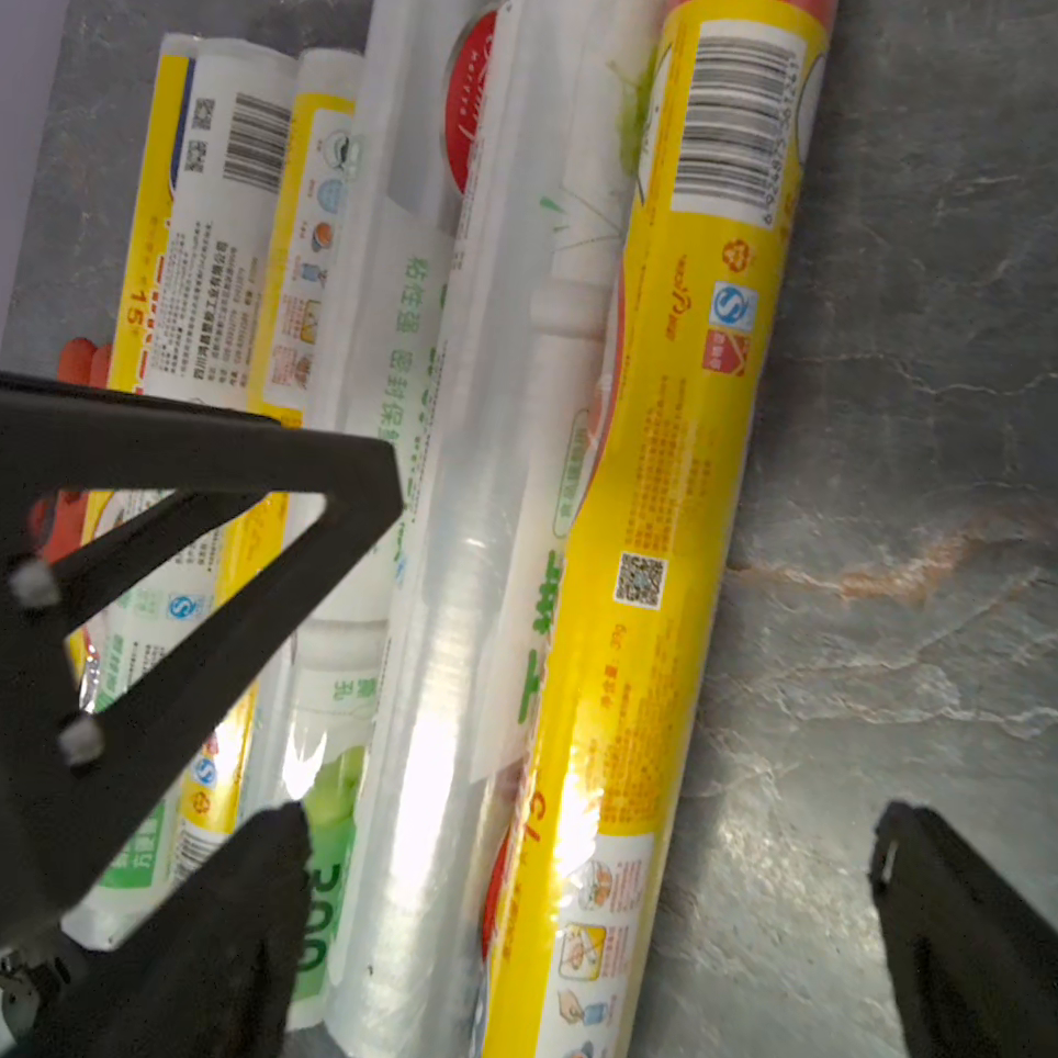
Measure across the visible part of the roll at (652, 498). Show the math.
Real size ≈ 3.4 cm
Opposite edges: (587, 485), (732, 514)
Size in pixels = √((732 − 587)² + (514 − 485)²) = 148 px
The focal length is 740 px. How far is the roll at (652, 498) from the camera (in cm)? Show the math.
Distance from the camera = focal length × real size ÷ size in pixels = 740 × 3.4 ÷ 148 = 17.0 cm
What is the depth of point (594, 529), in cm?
17.1
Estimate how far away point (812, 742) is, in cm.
18.0
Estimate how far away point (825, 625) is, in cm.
18.0
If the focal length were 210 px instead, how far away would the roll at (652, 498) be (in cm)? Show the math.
Distance from the camera = focal length × real size ÷ size in pixels = 210 × 3.4 ÷ 148 = 4.8 cm
